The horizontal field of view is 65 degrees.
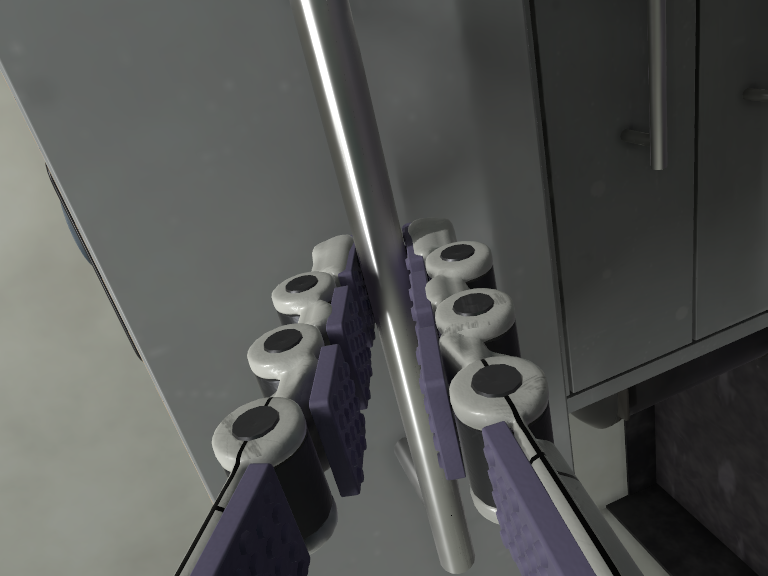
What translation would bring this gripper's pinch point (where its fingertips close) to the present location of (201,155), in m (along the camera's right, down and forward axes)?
(-0.051, -0.038, 0.014)

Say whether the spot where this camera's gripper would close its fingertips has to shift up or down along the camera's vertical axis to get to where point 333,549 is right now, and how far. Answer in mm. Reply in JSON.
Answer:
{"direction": "down", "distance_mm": 99}

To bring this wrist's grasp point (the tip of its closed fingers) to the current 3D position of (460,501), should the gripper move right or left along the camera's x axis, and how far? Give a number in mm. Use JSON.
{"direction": "right", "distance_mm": 22}

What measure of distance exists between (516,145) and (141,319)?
0.13m

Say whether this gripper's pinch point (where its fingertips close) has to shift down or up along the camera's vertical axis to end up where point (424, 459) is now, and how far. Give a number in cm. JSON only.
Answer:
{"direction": "down", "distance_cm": 4.8}

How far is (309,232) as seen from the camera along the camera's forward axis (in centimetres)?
18.2

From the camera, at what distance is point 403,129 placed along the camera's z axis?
180mm

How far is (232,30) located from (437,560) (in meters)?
0.22

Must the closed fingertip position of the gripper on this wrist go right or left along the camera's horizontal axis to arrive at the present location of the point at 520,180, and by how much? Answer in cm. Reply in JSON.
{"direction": "right", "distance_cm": 4.4}

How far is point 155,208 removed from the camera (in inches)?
6.50

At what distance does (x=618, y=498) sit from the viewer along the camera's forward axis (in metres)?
1.61

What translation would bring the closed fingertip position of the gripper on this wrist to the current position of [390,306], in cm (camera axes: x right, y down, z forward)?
(0.0, 0.3, 0.0)

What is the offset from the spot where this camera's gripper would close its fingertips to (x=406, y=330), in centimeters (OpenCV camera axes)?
(0.5, 1.0, 1.8)

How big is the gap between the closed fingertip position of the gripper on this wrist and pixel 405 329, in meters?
0.01

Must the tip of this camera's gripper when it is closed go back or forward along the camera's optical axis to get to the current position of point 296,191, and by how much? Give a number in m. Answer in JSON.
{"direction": "forward", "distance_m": 0.026}

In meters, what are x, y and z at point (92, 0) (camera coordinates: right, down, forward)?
(-0.069, -0.068, 0.143)

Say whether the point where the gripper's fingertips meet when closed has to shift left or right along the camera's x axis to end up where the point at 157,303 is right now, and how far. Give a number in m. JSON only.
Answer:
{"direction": "left", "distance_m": 0.067}

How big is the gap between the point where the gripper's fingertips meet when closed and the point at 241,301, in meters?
0.06

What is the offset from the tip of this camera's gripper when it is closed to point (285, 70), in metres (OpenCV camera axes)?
(-0.028, -0.061, 0.013)
